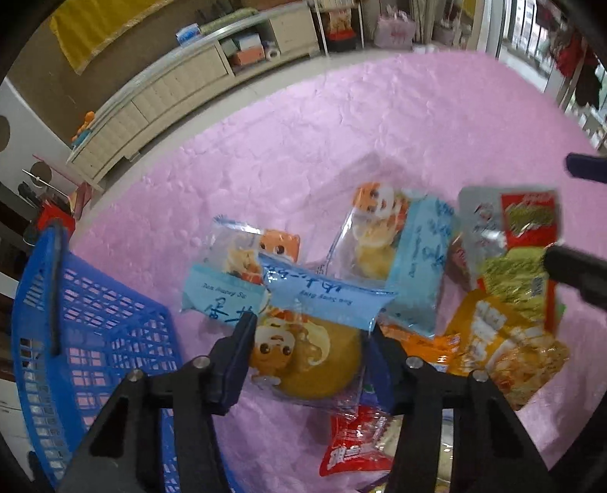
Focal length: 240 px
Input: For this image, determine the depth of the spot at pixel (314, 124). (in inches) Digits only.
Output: 7.9
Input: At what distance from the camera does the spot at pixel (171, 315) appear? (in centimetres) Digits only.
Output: 16.2
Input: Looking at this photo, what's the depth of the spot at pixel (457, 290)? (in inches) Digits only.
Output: 4.9
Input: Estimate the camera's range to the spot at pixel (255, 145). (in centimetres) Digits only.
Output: 20.7
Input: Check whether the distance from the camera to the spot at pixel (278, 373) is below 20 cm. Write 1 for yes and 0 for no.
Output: 1
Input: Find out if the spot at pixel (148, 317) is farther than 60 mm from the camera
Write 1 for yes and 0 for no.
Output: 1
